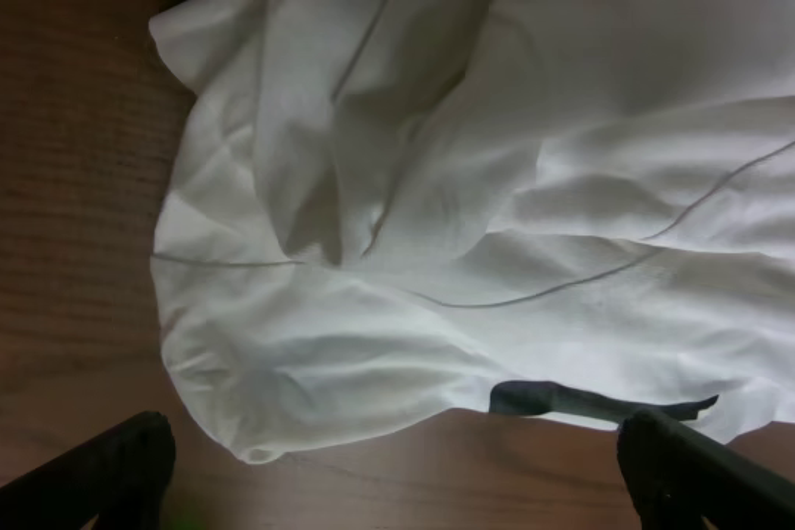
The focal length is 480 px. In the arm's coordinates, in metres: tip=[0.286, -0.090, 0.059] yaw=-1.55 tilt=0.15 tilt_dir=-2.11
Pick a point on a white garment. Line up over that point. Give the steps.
White garment: at (507, 190)
Going straight down, the gripper lands at: (377, 325)
Gap right in the picture: about 0.021 m
Gap up in the picture: about 0.047 m
Picture right, in the arm's axes = (cos(yaw), sin(yaw)) = (cos(-1.55), sin(-1.55)) = (0.021, -1.000)
Picture up, in the arm's axes = (-sin(yaw), cos(yaw)) = (1.000, 0.021)
Move = gap right * picture right + gap up * picture up = 0.021 * (0.021, -1.000) + 0.047 * (1.000, 0.021) = (0.047, -0.020) m
Goal = tip + move = (0.286, -0.090) + (0.047, -0.020) = (0.333, -0.110) m
Length of the move = sqrt(0.047^2 + (-0.020)^2) = 0.051 m
Lined up already (within 0.02 m)? 0.051 >= 0.02, so no
